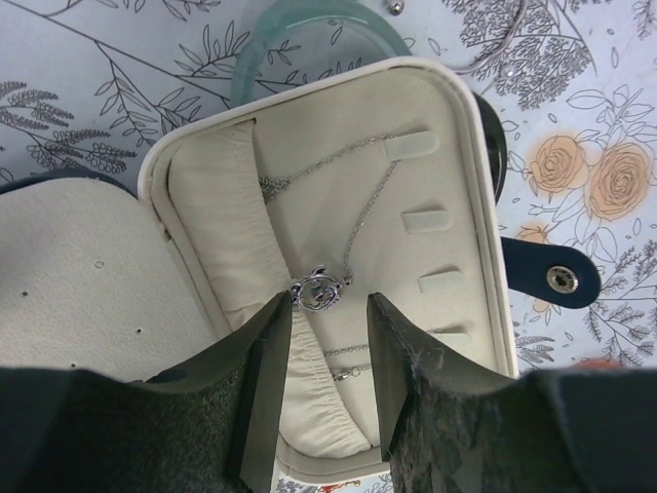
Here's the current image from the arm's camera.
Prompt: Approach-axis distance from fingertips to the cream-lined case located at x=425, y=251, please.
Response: Roughly 0.5 inches ahead of the tips.

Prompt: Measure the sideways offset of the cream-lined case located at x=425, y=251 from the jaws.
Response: Looks like 1.4 inches right.

